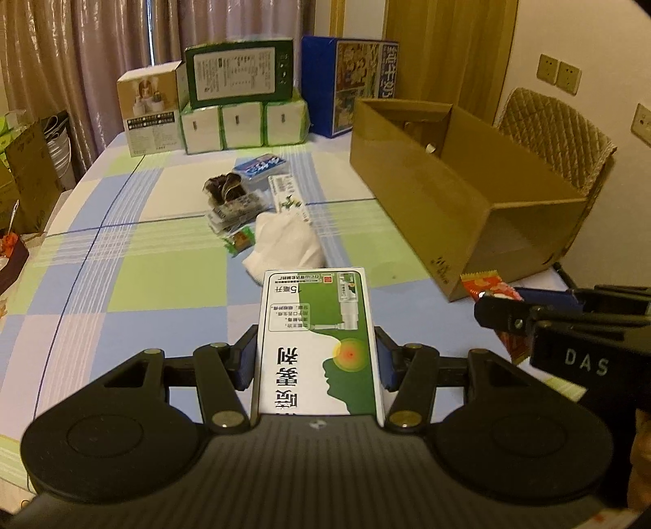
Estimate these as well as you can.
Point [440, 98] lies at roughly 83.2 cm from the camera.
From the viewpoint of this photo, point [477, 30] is 66.6 cm away.
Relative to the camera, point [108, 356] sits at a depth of 24.8 cm.
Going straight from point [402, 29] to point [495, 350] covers 83.3 cm.
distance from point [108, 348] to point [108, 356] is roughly 1.1 cm
